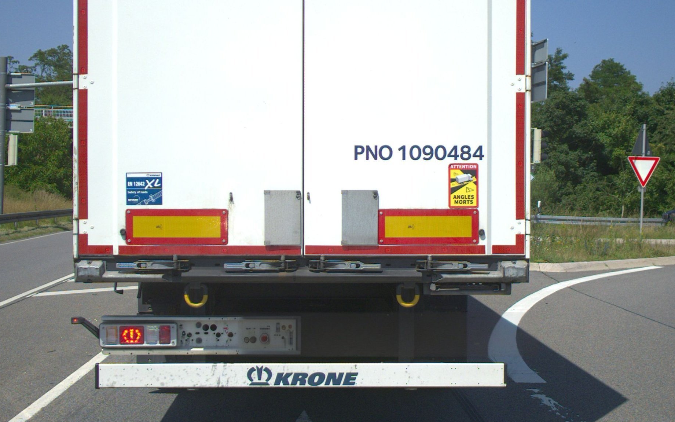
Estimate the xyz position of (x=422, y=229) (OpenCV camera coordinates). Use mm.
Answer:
(472, 103, 6970)

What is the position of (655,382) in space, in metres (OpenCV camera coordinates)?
(2.64, 1.42, 10.44)

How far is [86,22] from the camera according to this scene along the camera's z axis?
6.99 m

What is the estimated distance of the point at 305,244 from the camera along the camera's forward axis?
7.16m

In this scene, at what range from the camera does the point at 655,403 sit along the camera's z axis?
927 centimetres

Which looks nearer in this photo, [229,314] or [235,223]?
[235,223]

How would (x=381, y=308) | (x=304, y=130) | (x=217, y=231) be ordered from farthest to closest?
1. (x=381, y=308)
2. (x=304, y=130)
3. (x=217, y=231)

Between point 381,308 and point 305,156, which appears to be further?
point 381,308

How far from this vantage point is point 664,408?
357 inches

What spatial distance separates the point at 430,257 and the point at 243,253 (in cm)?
104

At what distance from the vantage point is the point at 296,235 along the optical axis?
7226 millimetres

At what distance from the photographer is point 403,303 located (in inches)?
352

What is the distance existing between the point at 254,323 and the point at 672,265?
1862 cm

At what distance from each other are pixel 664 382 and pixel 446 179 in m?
3.96

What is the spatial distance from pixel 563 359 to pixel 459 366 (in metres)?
2.72

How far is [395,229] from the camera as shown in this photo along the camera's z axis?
22.9 feet

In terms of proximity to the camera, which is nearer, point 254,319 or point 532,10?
point 532,10

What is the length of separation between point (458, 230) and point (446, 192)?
483 millimetres

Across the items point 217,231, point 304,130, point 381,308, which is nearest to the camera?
point 217,231

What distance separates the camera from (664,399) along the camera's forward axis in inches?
373

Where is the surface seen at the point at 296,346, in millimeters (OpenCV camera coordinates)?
(-235, 779, 7275)

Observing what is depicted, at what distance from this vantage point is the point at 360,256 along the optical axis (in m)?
6.97

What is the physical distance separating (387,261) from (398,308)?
2510 mm
